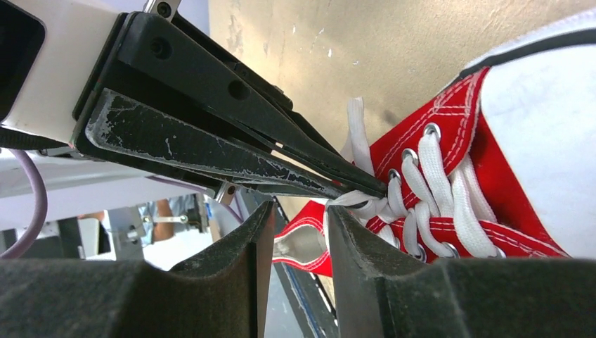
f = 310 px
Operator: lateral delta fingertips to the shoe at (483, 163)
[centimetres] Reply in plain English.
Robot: The left-right offset of the shoe at (483, 163) with respect to the end effector is 6.2 cm to the right.
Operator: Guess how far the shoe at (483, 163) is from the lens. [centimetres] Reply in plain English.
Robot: From where the picture was taken, the shoe at (483, 163) is about 10.1 cm away.
